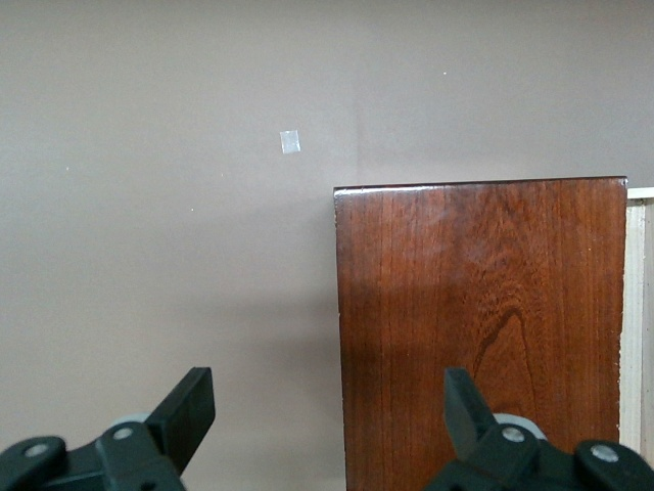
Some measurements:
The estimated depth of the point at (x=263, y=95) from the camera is fifty-four centimetres.
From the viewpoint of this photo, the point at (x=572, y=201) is thirty-four centimetres away.
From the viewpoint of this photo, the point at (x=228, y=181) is fifty-five centimetres away.
